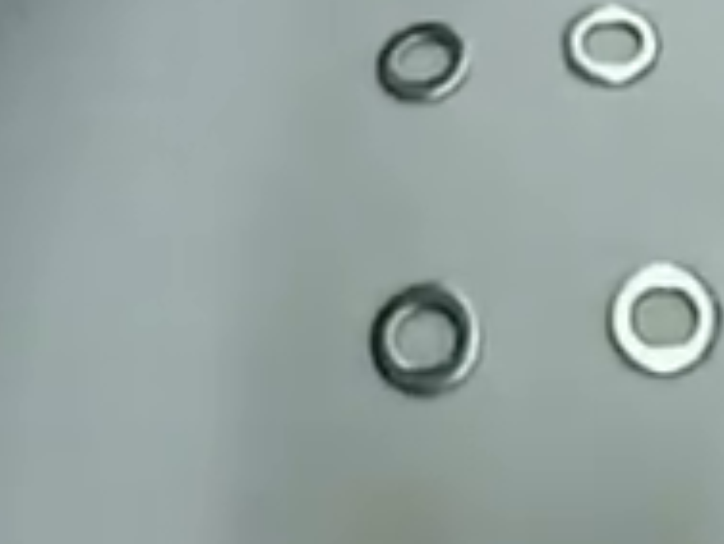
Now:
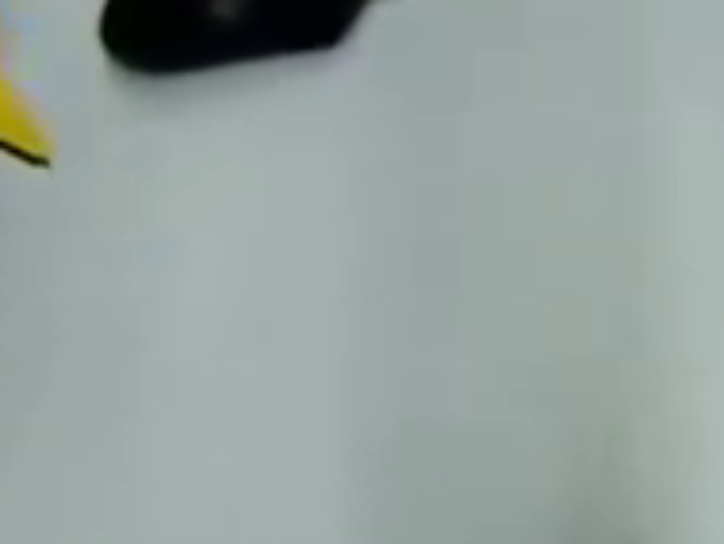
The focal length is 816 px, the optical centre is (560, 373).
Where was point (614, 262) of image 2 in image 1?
out of view
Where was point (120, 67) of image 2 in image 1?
out of view
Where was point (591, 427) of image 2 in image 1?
out of view
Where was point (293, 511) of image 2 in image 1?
out of view
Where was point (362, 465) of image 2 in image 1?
out of view
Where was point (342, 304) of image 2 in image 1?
out of view
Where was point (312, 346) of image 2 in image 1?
out of view
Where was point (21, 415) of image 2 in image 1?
out of view
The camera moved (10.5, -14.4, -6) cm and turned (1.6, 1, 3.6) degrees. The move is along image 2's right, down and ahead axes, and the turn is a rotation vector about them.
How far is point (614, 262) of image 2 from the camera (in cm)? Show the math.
In image 1: out of view, so can't triangulate
Depth by eye ≈ 24.2 cm
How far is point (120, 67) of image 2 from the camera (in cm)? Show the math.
In image 1: out of view, so can't triangulate
Depth by eye ≈ 27.1 cm
